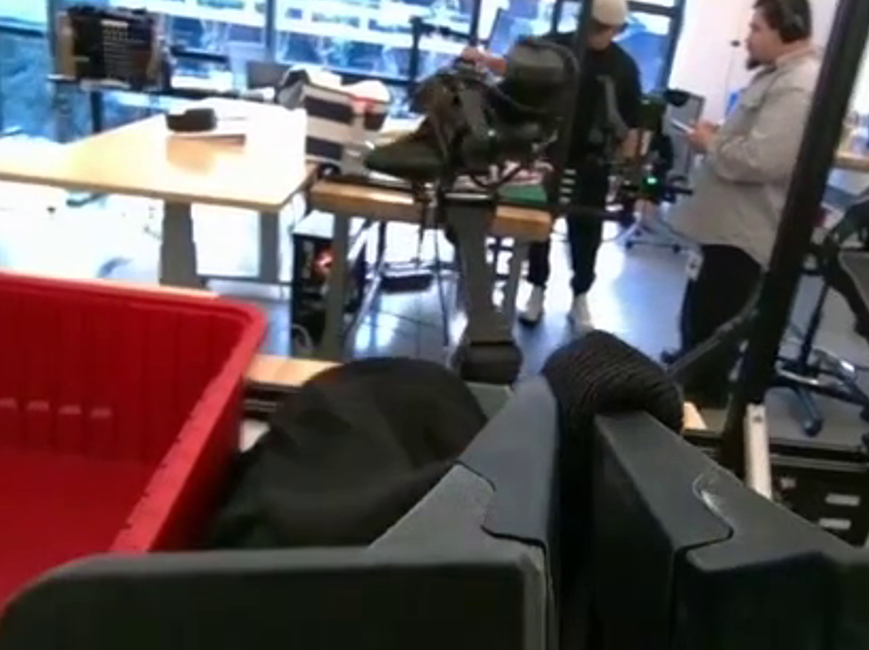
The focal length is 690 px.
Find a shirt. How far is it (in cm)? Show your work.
Location: (731, 209)
Opposite edges: (717, 242), (775, 62)
Size in pixels = sqrt((775 - 717)^2 + (242 - 62)^2) = 189 px
Actual size ≈ 59.3 cm
Distance = focal length * actual size / size in pixels = 690 * 59.3 / 189 = 216.5 cm
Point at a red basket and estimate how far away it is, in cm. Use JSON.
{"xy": [26, 411], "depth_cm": 70.3}
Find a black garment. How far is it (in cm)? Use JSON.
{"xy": [589, 183], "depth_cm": 263.3}
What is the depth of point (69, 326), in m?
0.68
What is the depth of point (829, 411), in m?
3.03
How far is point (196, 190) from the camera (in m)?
1.71
